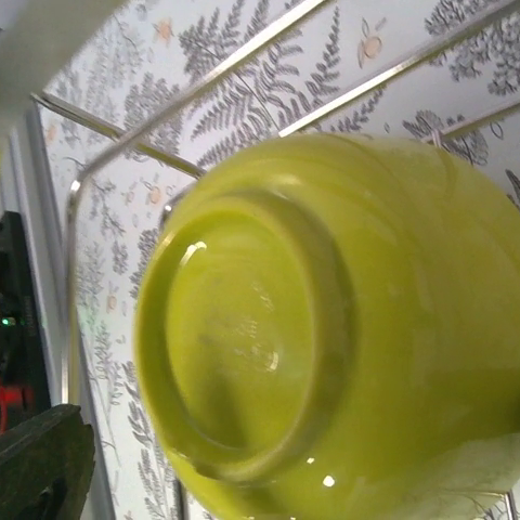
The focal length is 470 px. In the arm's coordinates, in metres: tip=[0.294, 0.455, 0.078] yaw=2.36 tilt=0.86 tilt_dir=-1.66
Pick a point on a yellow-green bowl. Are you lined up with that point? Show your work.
Yellow-green bowl: pixel (348, 319)
Where the gripper would land if lowered vertically: (313, 429)
Offset right in the image ≈ 0.017 m
Offset up in the image ≈ 0.021 m
Image right, in the arm's axes = (cos(yaw), sin(yaw)) = (cos(2.36), sin(2.36)) = (-0.710, 0.704)
Image up, in the arm's axes = (-sin(yaw), cos(yaw)) = (-0.704, -0.710)
Move = offset right * image right + offset up * image up = 0.017 * (-0.710, 0.704) + 0.021 * (-0.704, -0.710) = (-0.027, -0.003) m
Target = tip + move = (0.294, 0.455) + (-0.027, -0.003) = (0.267, 0.452) m
Distance to move = sqrt((-0.027)^2 + (-0.003)^2) = 0.027 m
Lined up (within 0.02 m)? 0.027 >= 0.02, so no
